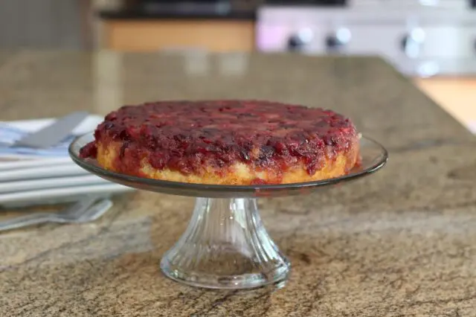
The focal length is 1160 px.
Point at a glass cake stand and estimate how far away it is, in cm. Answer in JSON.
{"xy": [227, 225], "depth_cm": 103.3}
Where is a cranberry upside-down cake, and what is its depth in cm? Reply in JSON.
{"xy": [225, 143], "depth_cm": 99.2}
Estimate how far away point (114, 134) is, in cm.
101.4
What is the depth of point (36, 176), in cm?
109.6
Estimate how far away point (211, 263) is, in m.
1.024
